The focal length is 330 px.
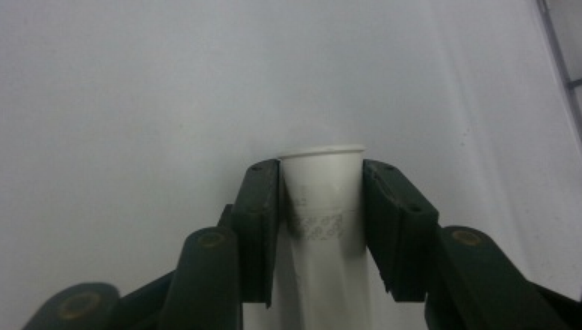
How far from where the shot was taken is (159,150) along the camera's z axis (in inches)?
4.25

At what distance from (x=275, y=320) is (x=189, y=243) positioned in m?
0.058

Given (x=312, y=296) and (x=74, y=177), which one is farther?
(x=74, y=177)

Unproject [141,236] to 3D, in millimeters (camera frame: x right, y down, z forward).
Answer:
(-48, 23, 105)

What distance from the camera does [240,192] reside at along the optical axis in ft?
0.253

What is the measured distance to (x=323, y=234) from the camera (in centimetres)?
8.4

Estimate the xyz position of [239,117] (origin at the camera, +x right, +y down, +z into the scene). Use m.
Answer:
(-0.018, -0.016, 0.112)

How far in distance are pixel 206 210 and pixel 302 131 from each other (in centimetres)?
4.2

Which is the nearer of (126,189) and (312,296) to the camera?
(312,296)

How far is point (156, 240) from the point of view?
10.6 centimetres

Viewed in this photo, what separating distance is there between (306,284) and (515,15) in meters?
0.128

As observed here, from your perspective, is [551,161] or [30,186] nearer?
[30,186]

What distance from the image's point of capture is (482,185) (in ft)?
0.393

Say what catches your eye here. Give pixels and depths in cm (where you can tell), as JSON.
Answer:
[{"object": "white tube", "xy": [323, 194], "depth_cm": 8.4}, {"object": "clear plastic box", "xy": [579, 84]}]

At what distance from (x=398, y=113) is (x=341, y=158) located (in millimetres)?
45

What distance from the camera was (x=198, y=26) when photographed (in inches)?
4.41

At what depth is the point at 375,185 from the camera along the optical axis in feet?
0.272

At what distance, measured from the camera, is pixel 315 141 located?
114mm
